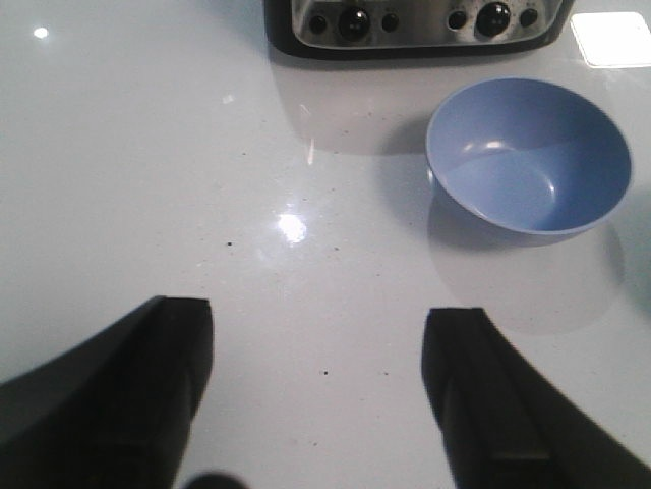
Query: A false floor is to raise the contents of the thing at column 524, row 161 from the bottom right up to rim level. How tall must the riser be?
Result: approximately 5 cm
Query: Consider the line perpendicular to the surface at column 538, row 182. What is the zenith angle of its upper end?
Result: approximately 8 deg
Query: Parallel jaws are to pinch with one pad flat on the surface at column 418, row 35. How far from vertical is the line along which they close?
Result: approximately 68 deg
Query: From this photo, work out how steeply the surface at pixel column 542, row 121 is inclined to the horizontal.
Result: approximately 64 deg
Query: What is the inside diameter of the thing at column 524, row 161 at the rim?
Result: approximately 13 cm
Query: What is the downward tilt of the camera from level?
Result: approximately 62 deg
